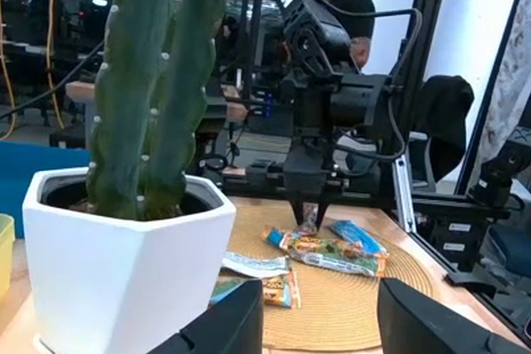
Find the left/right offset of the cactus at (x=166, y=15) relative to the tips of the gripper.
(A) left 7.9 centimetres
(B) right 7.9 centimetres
A
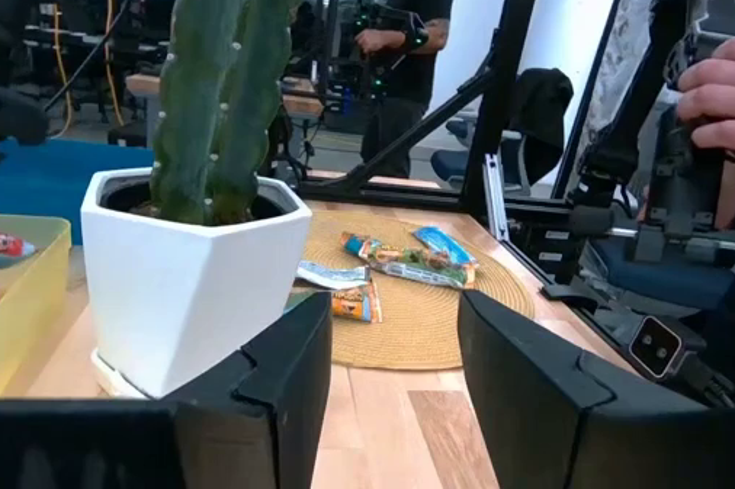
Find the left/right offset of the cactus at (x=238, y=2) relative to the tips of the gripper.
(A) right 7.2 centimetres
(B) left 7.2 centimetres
B
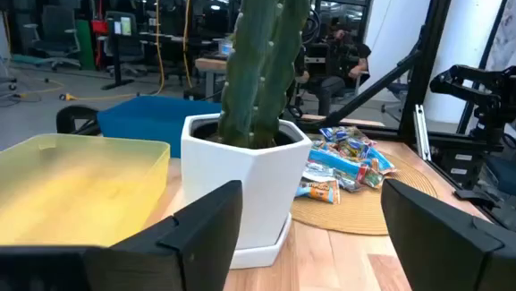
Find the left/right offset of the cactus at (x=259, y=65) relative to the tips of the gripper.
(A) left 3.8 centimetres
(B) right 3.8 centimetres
A
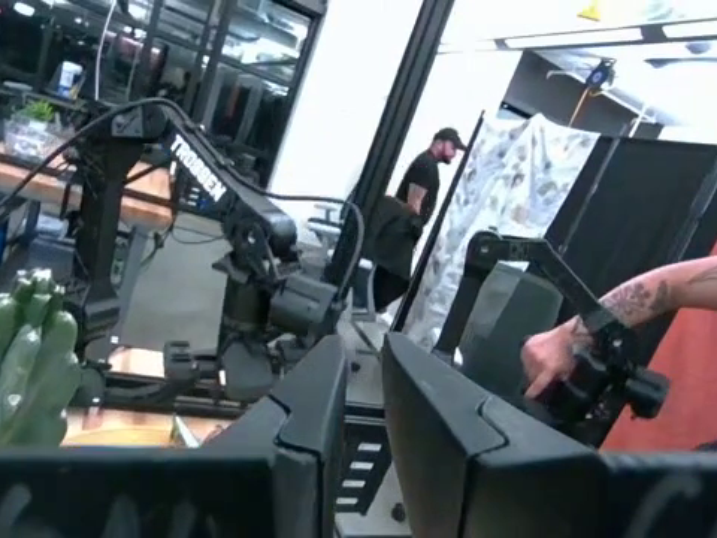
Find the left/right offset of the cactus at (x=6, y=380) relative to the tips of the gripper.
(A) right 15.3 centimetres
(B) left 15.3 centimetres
B
